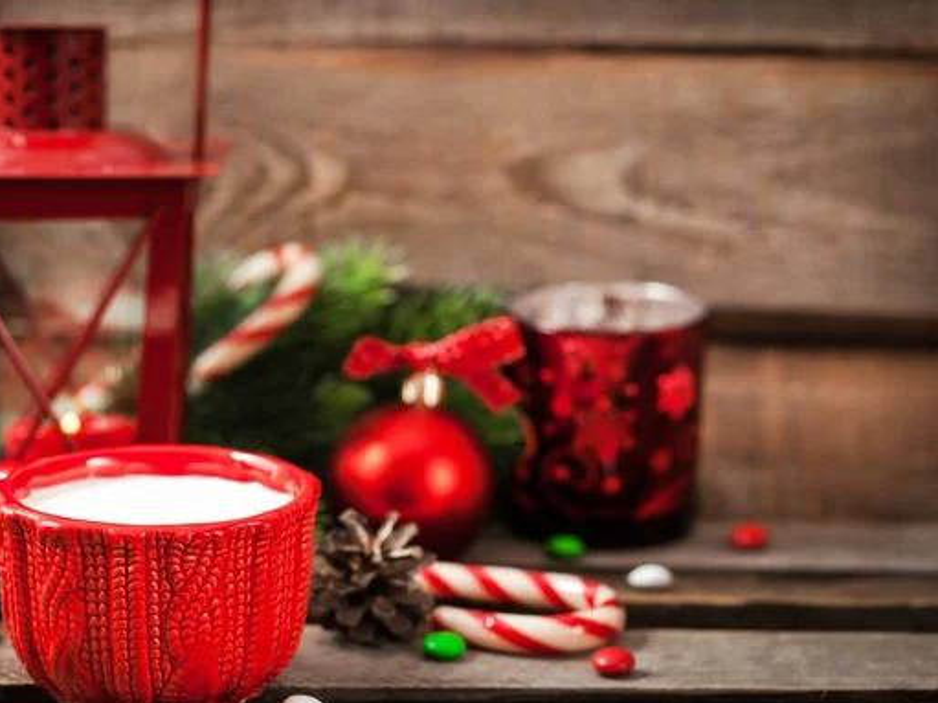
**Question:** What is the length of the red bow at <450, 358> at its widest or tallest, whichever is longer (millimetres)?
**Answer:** 73 mm

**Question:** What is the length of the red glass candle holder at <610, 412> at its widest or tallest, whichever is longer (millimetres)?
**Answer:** 111 mm

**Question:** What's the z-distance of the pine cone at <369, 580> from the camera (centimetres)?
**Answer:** 86.2 cm

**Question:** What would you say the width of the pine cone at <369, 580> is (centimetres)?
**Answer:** 4.9 cm

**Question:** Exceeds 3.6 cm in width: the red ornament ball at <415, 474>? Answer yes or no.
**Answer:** yes

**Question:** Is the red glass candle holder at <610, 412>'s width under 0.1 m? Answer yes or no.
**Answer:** yes

